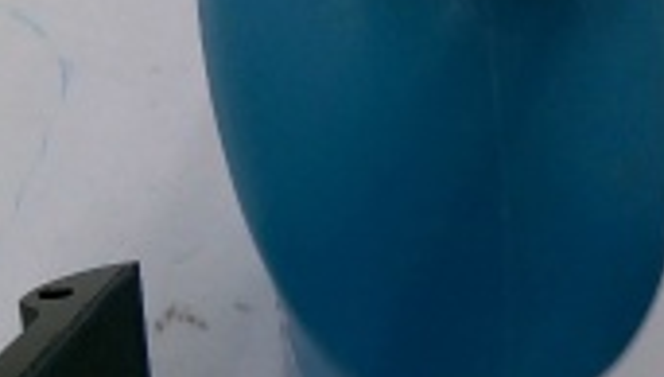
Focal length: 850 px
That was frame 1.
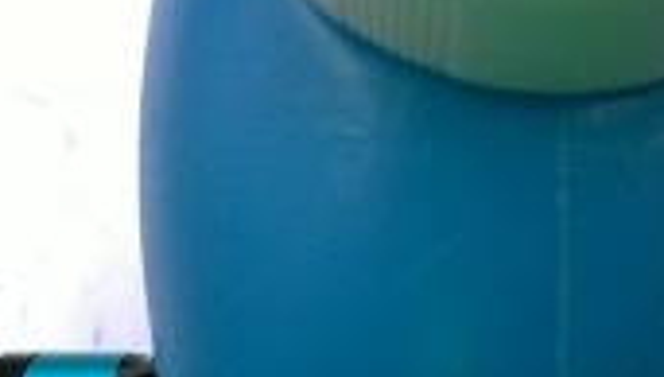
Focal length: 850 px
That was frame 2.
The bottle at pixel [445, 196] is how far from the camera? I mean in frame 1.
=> 8.2 cm
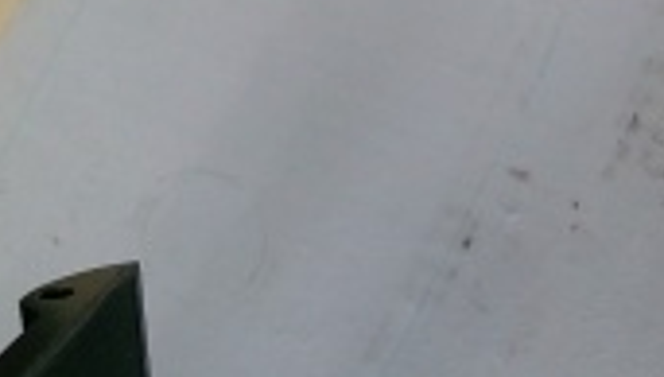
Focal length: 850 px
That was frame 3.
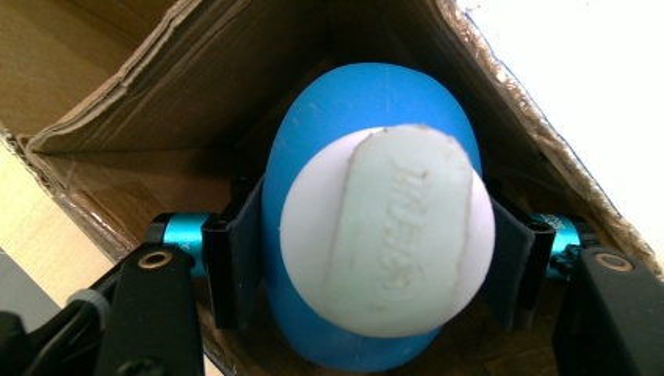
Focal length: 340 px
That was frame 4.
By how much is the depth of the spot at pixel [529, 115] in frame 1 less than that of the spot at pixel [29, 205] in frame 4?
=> 18.3 cm
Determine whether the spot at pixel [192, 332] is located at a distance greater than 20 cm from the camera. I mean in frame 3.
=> yes
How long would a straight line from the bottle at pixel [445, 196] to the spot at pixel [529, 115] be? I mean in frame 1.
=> 1.1 cm
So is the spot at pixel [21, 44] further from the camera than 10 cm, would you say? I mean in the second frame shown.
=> yes
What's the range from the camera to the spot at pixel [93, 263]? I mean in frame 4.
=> 26.9 cm
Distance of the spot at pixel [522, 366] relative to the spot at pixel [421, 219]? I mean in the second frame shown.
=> 1.2 cm
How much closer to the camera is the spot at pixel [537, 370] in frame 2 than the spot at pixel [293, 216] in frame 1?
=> 3.5 cm
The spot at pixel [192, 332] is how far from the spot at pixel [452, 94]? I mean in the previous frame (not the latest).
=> 13.4 cm
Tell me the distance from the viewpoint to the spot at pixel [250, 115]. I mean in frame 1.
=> 9.2 cm
